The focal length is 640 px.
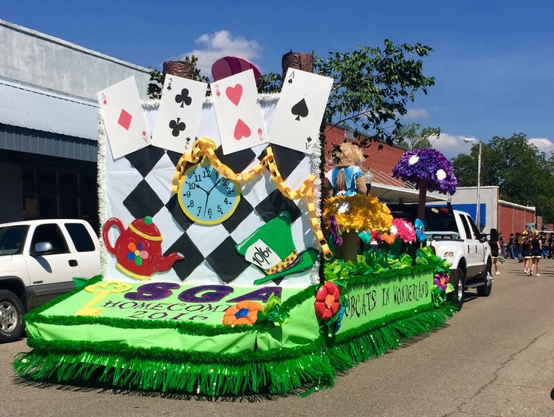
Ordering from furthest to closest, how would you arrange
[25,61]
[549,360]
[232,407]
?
[25,61] → [549,360] → [232,407]

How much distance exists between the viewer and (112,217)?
723cm

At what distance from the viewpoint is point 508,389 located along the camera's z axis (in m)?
6.33

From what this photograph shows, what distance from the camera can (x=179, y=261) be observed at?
692 centimetres

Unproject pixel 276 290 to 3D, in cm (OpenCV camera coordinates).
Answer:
(0, 81, 632)

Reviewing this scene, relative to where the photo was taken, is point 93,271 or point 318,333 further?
point 93,271

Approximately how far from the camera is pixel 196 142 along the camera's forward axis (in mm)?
6789

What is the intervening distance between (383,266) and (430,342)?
5.41ft

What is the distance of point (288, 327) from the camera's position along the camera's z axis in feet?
19.1

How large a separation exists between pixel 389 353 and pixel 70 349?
398 cm

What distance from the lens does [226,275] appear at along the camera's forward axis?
22.0 feet

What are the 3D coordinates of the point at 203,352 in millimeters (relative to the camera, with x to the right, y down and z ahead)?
(-644, 1265, 5578)

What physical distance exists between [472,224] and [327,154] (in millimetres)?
3764

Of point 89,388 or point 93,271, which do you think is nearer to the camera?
point 89,388

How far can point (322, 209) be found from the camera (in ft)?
22.4

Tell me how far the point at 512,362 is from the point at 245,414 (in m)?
3.84

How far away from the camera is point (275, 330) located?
5.71 m

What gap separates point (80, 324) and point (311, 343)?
7.30 feet

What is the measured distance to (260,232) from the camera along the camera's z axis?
6.53m

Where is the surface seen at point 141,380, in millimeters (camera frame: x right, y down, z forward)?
(-1244, 1574, 5820)

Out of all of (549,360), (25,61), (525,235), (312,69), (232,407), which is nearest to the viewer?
(232,407)

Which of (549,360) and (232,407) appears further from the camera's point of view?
(549,360)

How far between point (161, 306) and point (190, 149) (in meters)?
1.71
